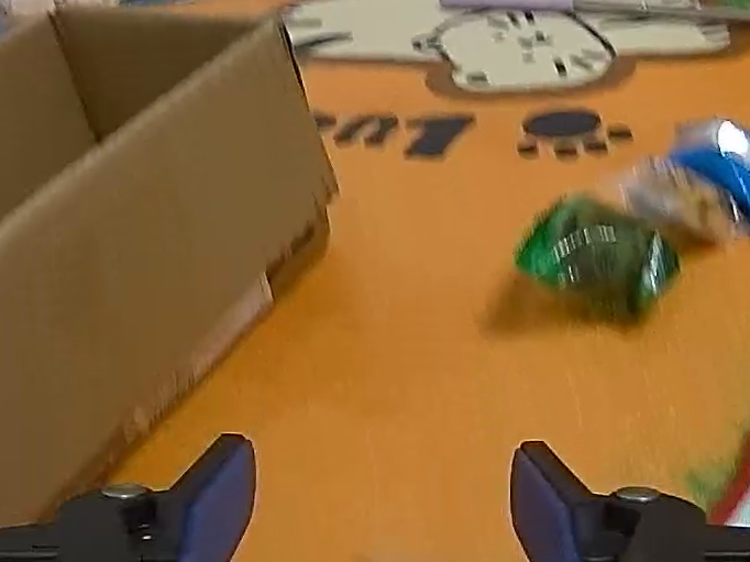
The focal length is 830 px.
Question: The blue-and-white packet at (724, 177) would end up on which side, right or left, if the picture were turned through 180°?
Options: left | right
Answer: left

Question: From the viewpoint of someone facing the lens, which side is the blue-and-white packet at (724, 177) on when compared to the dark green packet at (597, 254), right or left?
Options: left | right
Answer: left

